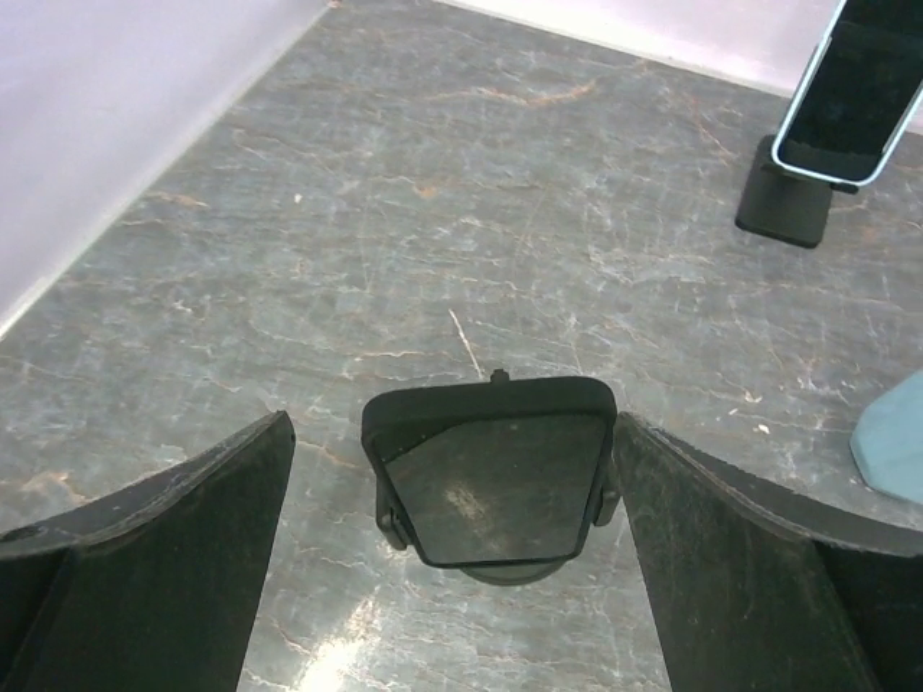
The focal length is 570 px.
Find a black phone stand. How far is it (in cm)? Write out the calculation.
Position in the image: (783, 208)
Edge pixels: (748, 177), (825, 223)
Apparent size = √((825 - 748)² + (223 - 177)²) = 90 px
Real size ≈ 7.5 cm
Depth = focal length · real size / apparent size = 570 · 7.5 / 90 = 47.5 cm
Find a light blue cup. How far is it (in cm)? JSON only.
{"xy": [886, 443], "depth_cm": 34.3}
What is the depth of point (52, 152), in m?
0.538
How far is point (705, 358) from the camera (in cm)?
43.7
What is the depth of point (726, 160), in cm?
52.6
